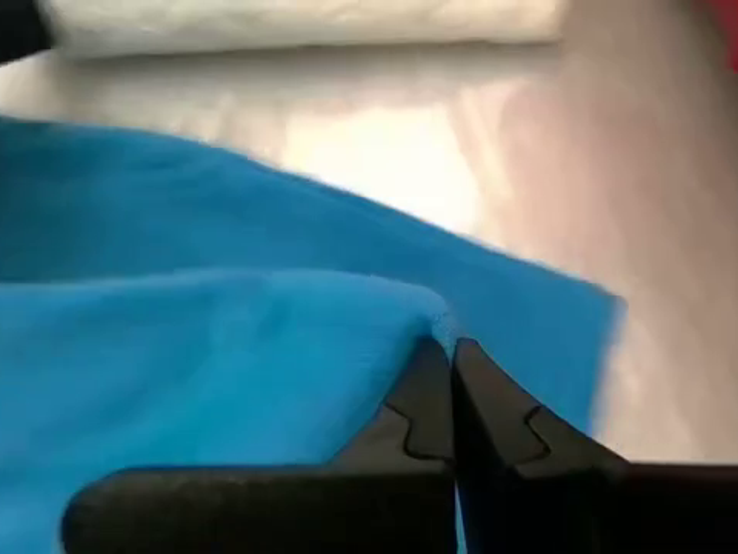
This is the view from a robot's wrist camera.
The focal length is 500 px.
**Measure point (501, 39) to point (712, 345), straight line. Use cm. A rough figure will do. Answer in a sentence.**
The estimated distance from point (712, 345) to point (501, 39) is 15 cm.

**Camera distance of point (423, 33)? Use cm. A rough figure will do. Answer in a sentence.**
Point (423, 33) appears at a camera distance of 21 cm.

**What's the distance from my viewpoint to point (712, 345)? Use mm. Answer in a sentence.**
Point (712, 345) lies at roughly 170 mm from the camera.

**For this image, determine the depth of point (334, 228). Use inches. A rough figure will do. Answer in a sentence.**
Point (334, 228) appears at a camera distance of 7 in.

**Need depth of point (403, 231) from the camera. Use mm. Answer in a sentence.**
The depth of point (403, 231) is 182 mm.

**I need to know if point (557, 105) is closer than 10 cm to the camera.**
no

